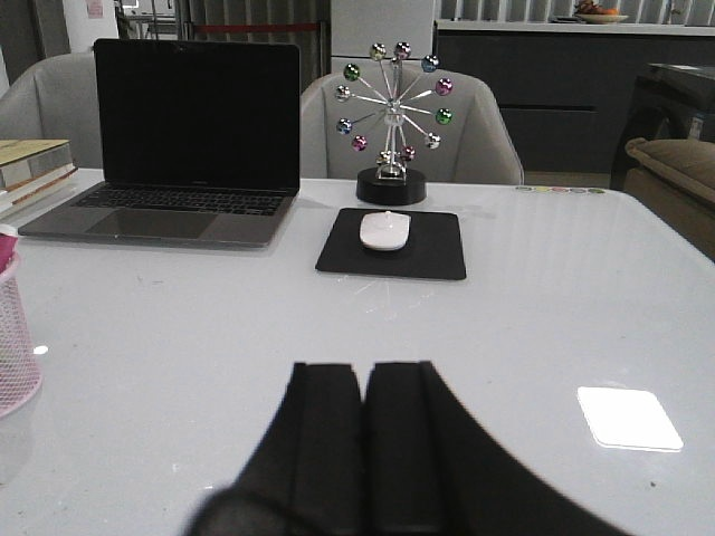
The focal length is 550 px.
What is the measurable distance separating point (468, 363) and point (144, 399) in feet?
0.813

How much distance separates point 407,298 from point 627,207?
0.441m

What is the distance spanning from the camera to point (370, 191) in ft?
2.612

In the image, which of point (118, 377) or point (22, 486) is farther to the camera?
point (118, 377)

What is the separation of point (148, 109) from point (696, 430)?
75.9cm

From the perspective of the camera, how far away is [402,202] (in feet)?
2.590

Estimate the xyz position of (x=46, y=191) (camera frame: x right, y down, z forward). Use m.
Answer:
(-0.435, -0.090, 0.785)

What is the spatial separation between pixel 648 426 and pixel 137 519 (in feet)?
1.089

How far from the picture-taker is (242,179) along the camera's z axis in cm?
82.0

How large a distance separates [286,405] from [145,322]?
1.416 ft

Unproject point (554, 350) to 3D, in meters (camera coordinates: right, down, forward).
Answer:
(0.168, 0.080, 0.463)

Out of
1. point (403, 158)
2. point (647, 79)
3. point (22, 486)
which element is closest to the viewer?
point (22, 486)

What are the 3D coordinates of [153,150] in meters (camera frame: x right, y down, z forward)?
(-0.298, -0.156, 0.821)

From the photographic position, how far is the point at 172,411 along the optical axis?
1.270 ft

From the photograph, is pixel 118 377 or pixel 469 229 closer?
pixel 118 377

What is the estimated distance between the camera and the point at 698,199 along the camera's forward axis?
126.2 centimetres

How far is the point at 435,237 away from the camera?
2.223ft

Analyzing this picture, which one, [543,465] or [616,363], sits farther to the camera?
[616,363]

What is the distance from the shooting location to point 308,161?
0.979 metres

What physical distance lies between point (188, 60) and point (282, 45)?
0.447 ft

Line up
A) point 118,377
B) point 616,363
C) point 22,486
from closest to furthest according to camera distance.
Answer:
point 22,486, point 118,377, point 616,363

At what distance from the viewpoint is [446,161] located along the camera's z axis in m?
1.005

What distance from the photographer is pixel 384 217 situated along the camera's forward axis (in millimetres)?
672
